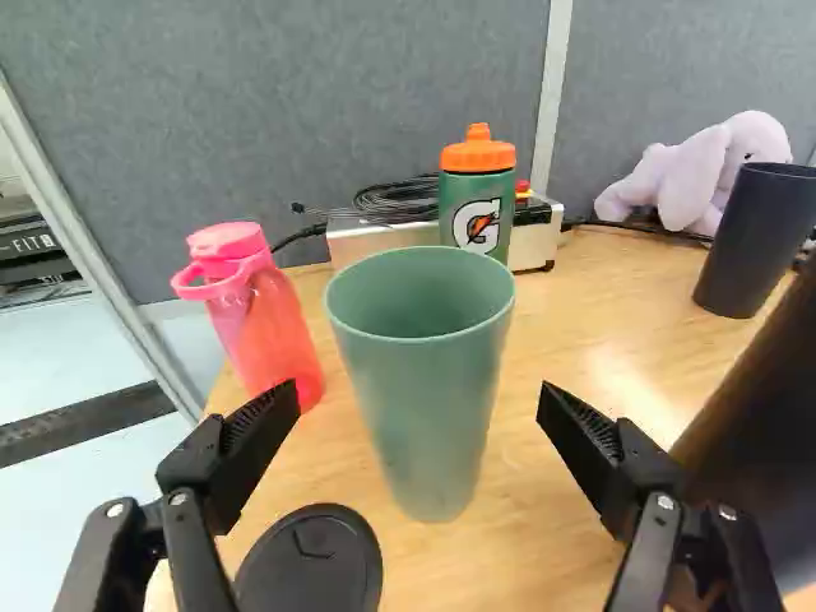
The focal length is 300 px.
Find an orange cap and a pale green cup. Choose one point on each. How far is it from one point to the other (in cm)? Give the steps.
Orange cap: pixel (480, 153), depth ≈ 25.8 cm
Pale green cup: pixel (417, 313), depth ≈ 19.4 cm
Difference in the image plane ≈ 14.6 cm
Depth difference = 25.8 − 19.4 = 6.4 cm
Distance = √(difference in the image plane² + depth difference²) = √(14.6² + 6.4²) = 15.9 cm
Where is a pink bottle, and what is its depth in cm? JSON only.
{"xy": [250, 298], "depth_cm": 22.3}
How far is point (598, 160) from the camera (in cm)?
63.2
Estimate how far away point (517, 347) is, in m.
0.351
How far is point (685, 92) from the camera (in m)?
0.596
